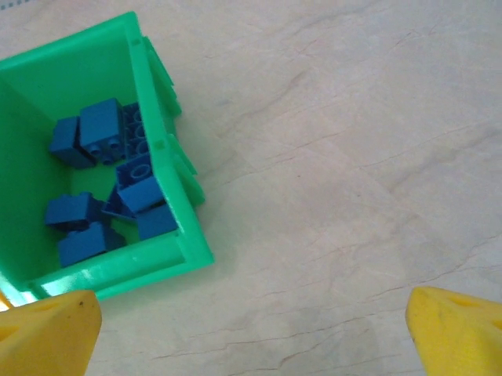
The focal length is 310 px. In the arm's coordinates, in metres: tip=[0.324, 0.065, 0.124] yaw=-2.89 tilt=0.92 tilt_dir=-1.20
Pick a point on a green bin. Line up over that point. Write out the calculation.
Green bin: pixel (168, 156)
Going straight down, the gripper lands at: (282, 322)
Error right in the image ≈ -0.049 m
Error up in the image ≈ 0.079 m
Image right, in the arm's axes = (cos(yaw), sin(yaw)) = (cos(-2.89), sin(-2.89)) = (-0.969, -0.249)
Image up, in the arm's axes = (-sin(yaw), cos(yaw)) = (0.249, -0.969)
Move = error right · image right + error up · image up = -0.049 · (-0.969, -0.249) + 0.079 · (0.249, -0.969) = (0.067, -0.064) m
Goal = tip + move = (0.324, 0.065) + (0.067, -0.064) = (0.391, 0.001) m
Distance to move = √(0.067² + (-0.064)²) = 0.093 m
Lined up already (within 0.02 m)? 0.093 ≥ 0.02, so no
